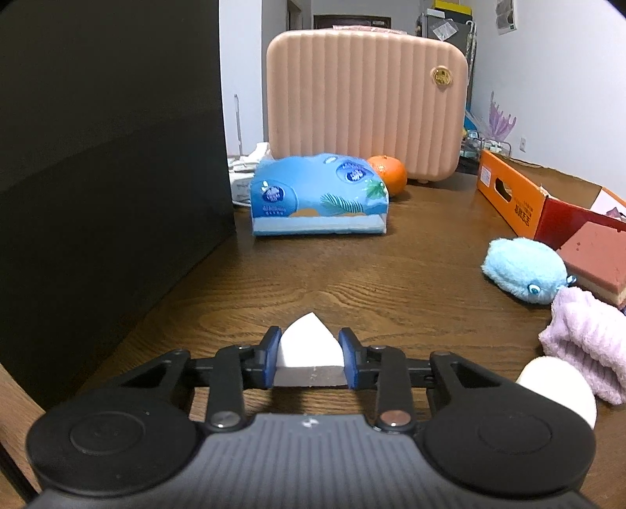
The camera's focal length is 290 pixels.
1. Which way would you flick the blue tissue pack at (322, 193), right or left from the camera's view, to shrink its gap to the blue plush?
Right.
2. Which appears later when sweeping across the photo from right to left, the blue tissue pack or the blue plush?
The blue tissue pack.
